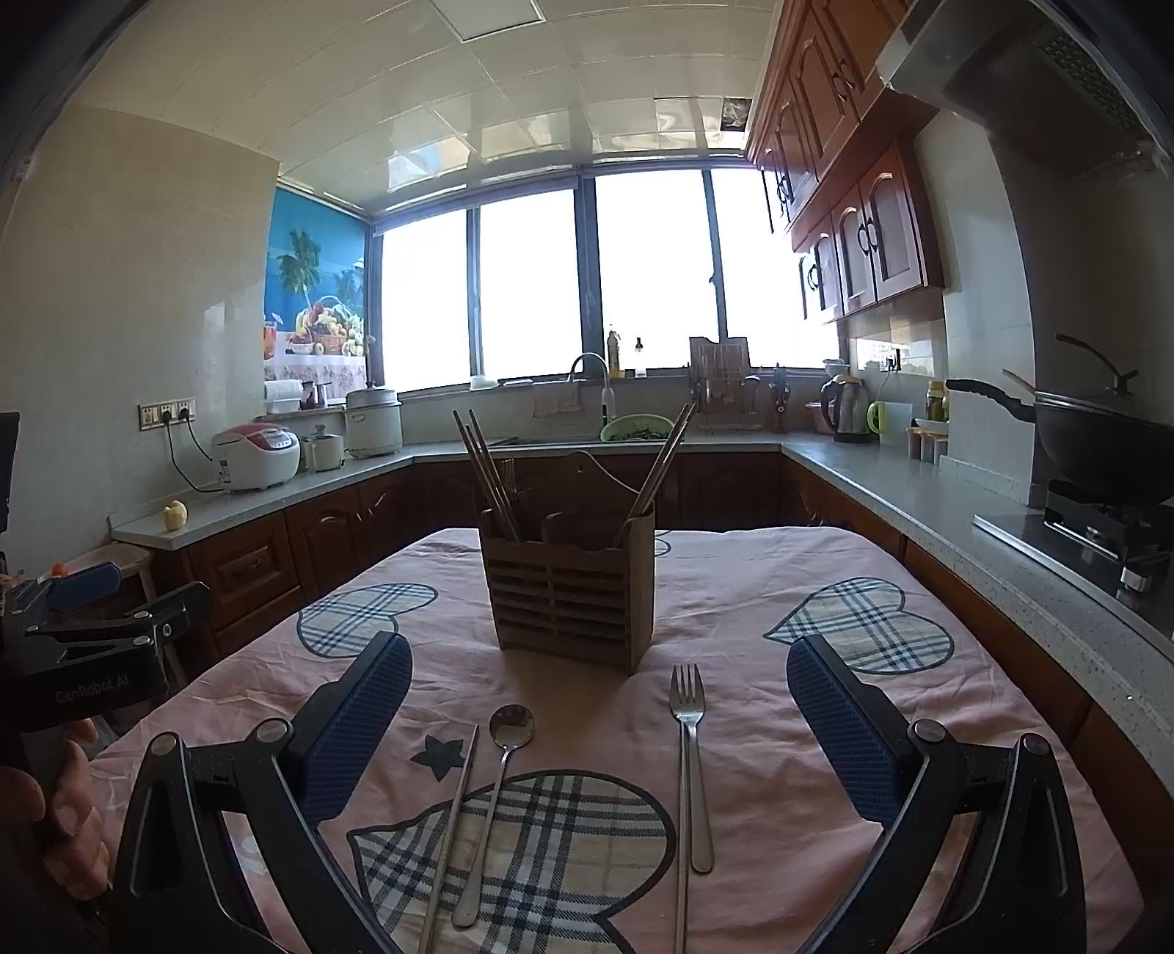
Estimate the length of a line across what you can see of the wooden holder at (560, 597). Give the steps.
True size ≈ 15.6 cm
Edges: (489, 592), (653, 592)
Size in the image = 653 − 489 = 164 px
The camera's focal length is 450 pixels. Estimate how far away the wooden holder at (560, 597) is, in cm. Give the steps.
Depth = focal length × true size / size in the image = 450 × 15.6 / 164 = 42.8 cm
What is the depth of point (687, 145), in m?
1.76
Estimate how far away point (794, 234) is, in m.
1.59
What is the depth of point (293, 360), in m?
1.77
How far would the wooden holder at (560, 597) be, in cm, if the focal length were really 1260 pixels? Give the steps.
Depth = focal length × true size / size in the image = 1260 × 15.6 / 164 = 119.9 cm
